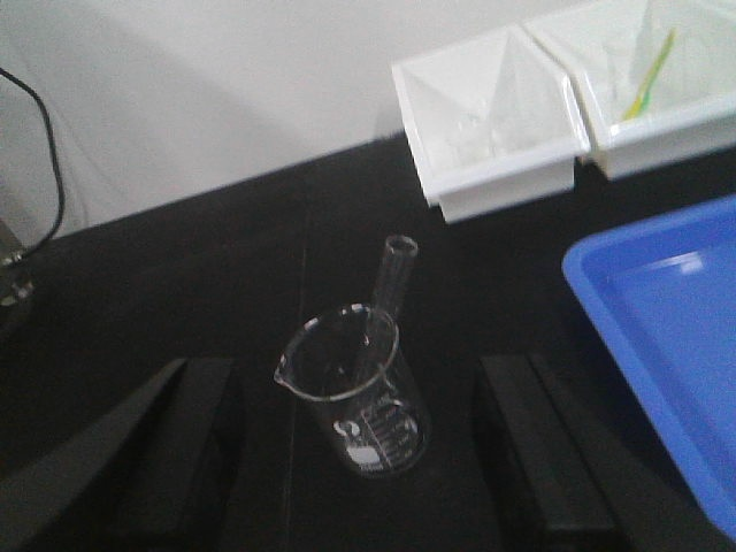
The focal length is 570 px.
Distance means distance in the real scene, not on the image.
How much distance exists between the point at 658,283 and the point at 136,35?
0.662 m

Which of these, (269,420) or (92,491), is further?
(269,420)

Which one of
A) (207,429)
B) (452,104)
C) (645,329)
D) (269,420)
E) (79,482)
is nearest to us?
(79,482)

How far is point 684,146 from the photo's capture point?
535 millimetres

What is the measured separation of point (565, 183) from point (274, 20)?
0.416 metres

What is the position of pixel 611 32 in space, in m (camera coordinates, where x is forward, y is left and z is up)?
(0.659, -0.295, 0.254)

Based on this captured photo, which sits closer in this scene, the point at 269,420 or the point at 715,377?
the point at 715,377

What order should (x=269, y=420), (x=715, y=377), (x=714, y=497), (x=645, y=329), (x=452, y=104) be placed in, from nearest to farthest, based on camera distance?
(x=714, y=497)
(x=715, y=377)
(x=645, y=329)
(x=269, y=420)
(x=452, y=104)

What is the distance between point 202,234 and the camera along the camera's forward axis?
75.6cm

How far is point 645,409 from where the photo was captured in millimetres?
333

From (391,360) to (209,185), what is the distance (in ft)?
1.953

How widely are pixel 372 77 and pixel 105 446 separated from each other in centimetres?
73.8

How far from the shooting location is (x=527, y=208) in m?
0.568

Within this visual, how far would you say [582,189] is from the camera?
0.565 metres

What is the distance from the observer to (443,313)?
19.47 inches

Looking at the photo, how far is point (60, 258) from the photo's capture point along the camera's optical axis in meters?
0.842

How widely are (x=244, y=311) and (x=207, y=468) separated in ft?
1.674

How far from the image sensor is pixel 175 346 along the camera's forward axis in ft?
1.915

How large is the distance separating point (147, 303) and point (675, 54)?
2.021 feet

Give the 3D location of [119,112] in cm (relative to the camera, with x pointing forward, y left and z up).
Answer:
(79.3, 32.6, 19.6)

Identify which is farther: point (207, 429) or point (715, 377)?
point (715, 377)

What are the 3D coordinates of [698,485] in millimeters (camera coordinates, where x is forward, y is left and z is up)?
(292, -175, -119)

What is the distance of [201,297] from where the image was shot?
25.19 inches
